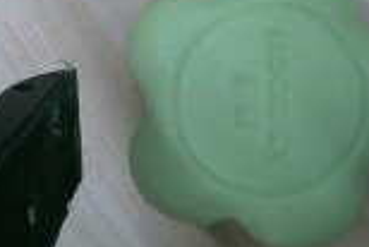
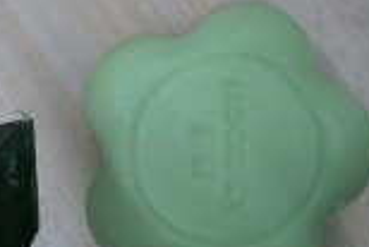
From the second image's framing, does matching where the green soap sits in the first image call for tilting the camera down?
yes

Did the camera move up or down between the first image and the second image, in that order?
up

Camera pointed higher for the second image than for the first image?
yes

